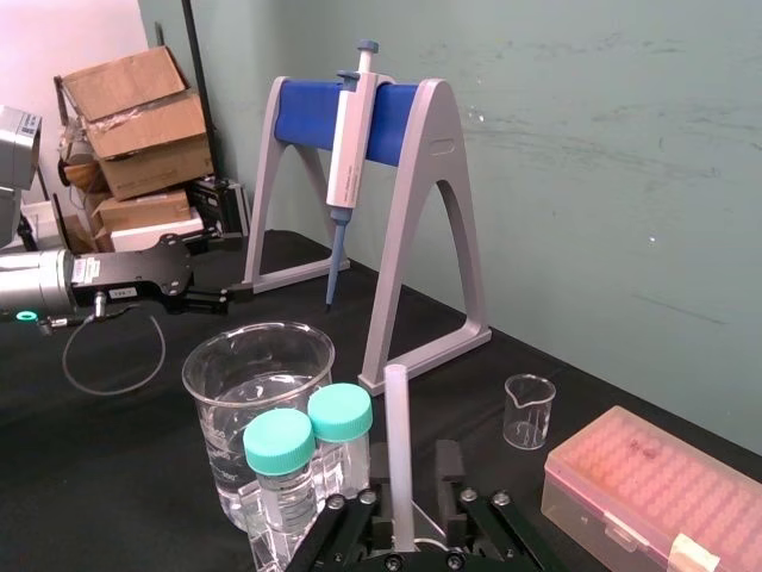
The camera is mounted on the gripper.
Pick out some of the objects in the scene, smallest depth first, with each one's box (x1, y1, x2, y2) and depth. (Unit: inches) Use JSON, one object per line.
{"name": "vial with teal cap", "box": [243, 409, 317, 565], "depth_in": 8.8}
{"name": "vial with teal cap", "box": [307, 384, 373, 498], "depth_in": 9.5}
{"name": "pink pipette tip box", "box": [542, 406, 762, 572], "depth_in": 11.2}
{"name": "small glass beaker", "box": [182, 322, 335, 530], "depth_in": 13.5}
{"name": "small glass beaker", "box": [504, 374, 556, 450], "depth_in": 15.2}
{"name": "pipette", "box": [326, 41, 392, 311], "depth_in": 16.0}
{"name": "blue and white pipette stand", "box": [233, 43, 491, 394], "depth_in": 19.4}
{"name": "brown cardboard box", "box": [63, 48, 213, 200], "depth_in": 62.1}
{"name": "brown cardboard box", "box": [95, 189, 192, 232], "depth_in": 65.7}

